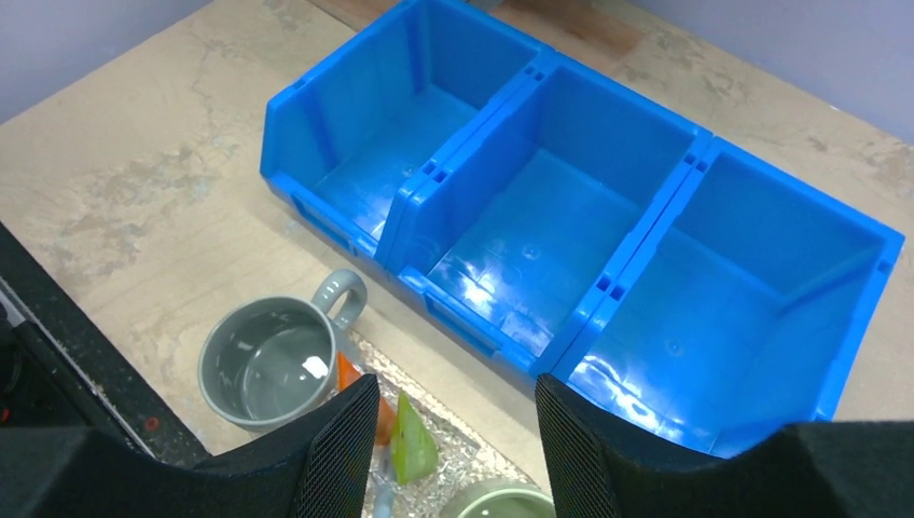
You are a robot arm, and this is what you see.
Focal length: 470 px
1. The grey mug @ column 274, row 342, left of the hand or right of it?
left
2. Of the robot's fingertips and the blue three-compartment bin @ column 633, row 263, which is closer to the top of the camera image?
the blue three-compartment bin @ column 633, row 263
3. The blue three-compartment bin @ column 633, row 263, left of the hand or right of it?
right
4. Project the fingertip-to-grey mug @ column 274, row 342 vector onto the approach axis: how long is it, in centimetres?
16.4
